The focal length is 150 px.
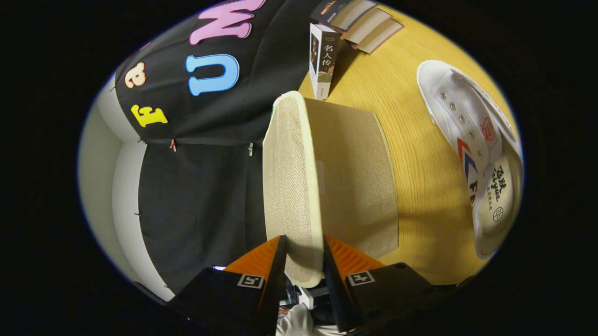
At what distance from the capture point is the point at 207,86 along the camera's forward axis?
578 millimetres

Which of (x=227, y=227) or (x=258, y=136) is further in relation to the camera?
(x=258, y=136)

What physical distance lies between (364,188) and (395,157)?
9.6 cm

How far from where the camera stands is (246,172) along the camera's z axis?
3.485ft

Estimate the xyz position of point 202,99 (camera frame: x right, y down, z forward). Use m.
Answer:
(-0.601, -0.509, 0.662)

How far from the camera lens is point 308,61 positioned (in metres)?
0.52

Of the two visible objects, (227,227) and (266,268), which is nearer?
(266,268)

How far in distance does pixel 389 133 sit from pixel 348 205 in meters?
0.17

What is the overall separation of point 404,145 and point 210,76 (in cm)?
88.4

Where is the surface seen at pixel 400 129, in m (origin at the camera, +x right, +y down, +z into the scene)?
(0.159, -0.083, 0.203)

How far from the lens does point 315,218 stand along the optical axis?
12.0 centimetres

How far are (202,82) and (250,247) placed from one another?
1270 mm

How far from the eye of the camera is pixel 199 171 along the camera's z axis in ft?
3.15

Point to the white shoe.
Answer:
[472, 149]

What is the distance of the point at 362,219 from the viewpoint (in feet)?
0.59

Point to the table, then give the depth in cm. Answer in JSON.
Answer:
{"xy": [421, 196], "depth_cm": 17.3}

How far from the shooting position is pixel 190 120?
2.626 feet

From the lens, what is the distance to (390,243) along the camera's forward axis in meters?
0.19

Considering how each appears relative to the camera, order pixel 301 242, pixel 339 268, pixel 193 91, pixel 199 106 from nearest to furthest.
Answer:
pixel 339 268, pixel 301 242, pixel 193 91, pixel 199 106

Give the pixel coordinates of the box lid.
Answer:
(292,186)
